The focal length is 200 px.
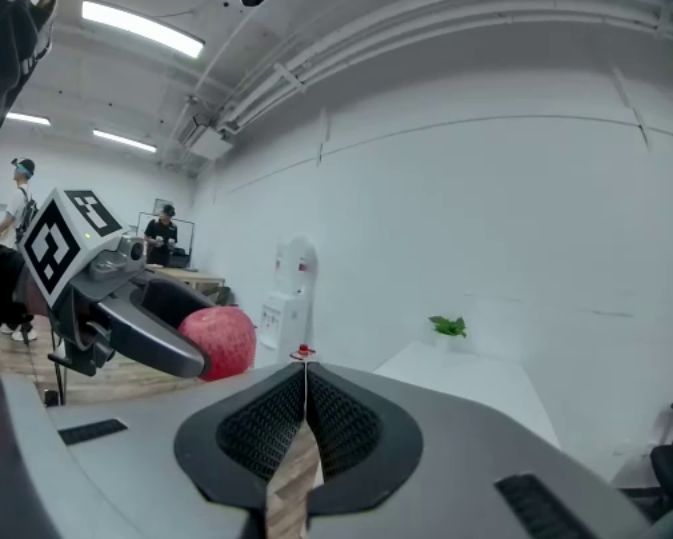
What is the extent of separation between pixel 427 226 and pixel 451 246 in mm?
190

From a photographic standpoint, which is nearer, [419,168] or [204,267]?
[419,168]

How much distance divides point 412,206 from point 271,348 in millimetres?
1436

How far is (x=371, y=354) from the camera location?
4.287 ft

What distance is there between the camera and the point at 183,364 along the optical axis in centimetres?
11.4

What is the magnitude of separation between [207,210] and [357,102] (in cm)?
314.4

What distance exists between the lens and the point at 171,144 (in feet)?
8.475

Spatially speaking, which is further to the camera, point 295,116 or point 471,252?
point 295,116

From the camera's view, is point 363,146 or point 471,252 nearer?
point 471,252

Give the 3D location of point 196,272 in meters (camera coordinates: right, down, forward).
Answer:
(-2.103, 0.067, 2.608)

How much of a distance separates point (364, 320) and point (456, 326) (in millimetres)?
589

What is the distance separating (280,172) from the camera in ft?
6.686

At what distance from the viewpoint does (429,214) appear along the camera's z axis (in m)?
1.179

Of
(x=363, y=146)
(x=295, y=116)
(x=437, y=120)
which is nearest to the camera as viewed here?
(x=437, y=120)

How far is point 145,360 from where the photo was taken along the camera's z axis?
104 mm

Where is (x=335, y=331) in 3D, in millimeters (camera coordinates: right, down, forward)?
(-6, 468, 1486)

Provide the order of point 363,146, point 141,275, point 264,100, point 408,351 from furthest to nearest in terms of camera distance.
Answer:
point 264,100 > point 363,146 > point 408,351 > point 141,275

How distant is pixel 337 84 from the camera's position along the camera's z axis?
170.8 cm

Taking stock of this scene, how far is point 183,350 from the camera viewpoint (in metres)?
0.115

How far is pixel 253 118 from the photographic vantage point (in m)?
1.866

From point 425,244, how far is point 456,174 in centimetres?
48.6

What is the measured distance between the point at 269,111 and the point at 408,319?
323.6cm

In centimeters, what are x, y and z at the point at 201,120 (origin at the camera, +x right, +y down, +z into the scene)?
(-186.1, -211.6, 204.7)
